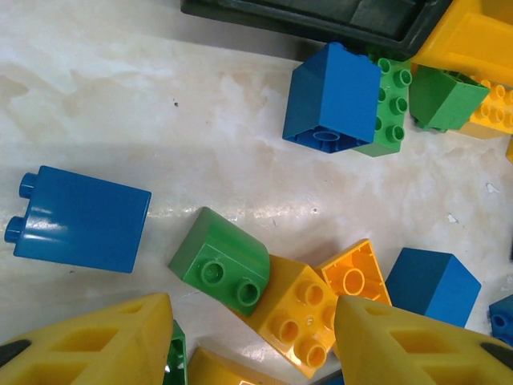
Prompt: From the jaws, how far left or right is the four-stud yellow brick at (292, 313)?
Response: 15 mm to the right

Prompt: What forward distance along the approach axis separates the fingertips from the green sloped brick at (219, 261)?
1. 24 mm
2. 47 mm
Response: 1

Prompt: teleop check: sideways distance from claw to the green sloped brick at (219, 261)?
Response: 13 mm to the left

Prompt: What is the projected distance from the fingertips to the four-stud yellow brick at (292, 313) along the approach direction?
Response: 17 mm

